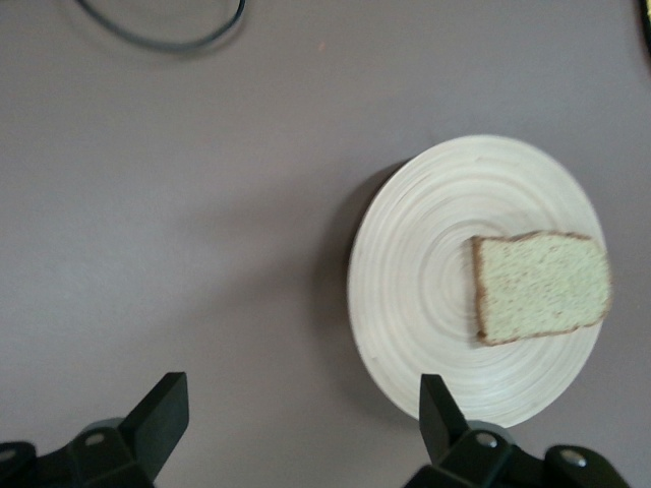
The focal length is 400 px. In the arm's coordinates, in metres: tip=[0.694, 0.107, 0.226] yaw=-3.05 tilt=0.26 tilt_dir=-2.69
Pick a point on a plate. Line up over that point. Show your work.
Plate: at (475, 185)
Spot straight below the gripper: (262, 314)
Offset right in the picture ≈ 0.221 m
Offset up in the picture ≈ 0.126 m
Picture right, in the arm's axes = (cos(yaw), sin(yaw)) = (cos(-3.05), sin(-3.05)) = (-0.996, -0.091)
Picture up, in the arm's axes = (-sin(yaw), cos(yaw)) = (0.091, -0.996)
Move = offset right * picture right + offset up * picture up = 0.221 * (-0.996, -0.091) + 0.126 * (0.091, -0.996) = (-0.209, -0.146) m
Target = tip + move = (0.694, 0.107) + (-0.209, -0.146) = (0.485, -0.039) m
Length of the move = sqrt((-0.209)^2 + (-0.146)^2) = 0.255 m
Lined up to begin with (within 0.02 m)? 0.255 >= 0.02, so no
